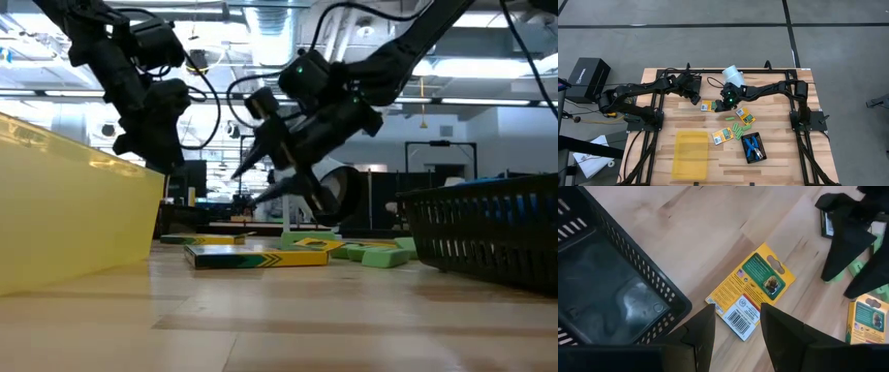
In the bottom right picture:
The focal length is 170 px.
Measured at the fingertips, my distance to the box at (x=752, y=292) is 11 centimeters.
